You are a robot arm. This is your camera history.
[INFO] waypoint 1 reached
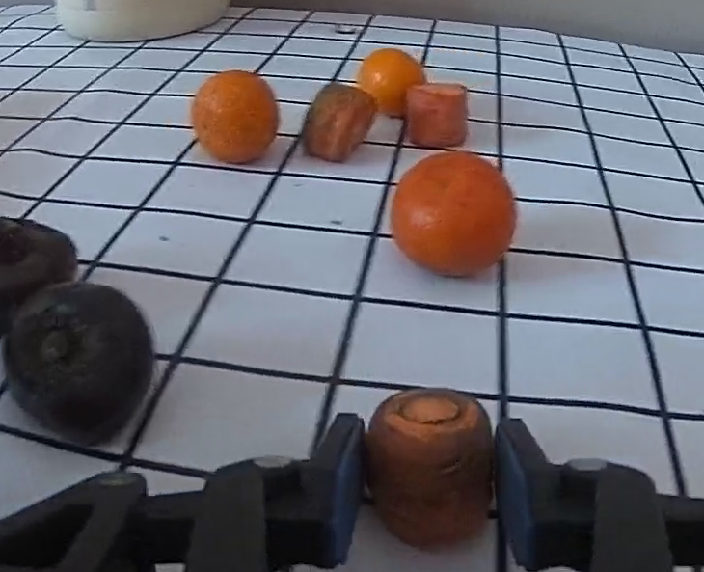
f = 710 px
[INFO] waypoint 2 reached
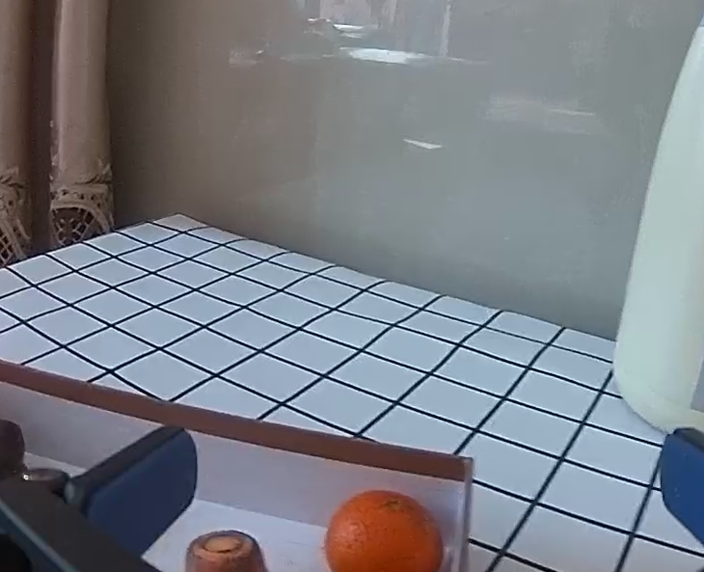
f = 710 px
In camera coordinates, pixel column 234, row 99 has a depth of 64.2 centimeters.
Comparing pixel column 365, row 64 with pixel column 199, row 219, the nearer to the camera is pixel column 365, row 64.
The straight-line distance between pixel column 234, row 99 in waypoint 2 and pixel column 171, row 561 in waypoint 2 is 47.1 centimeters.
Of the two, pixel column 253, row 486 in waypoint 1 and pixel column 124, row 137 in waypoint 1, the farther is pixel column 124, row 137 in waypoint 1.
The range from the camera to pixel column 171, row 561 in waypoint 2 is 26.3 centimeters.
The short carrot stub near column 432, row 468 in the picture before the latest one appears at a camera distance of 13.1 centimeters.
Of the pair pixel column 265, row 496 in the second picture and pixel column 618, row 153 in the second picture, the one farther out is pixel column 618, row 153 in the second picture.
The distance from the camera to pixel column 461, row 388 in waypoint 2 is 41.4 centimeters.
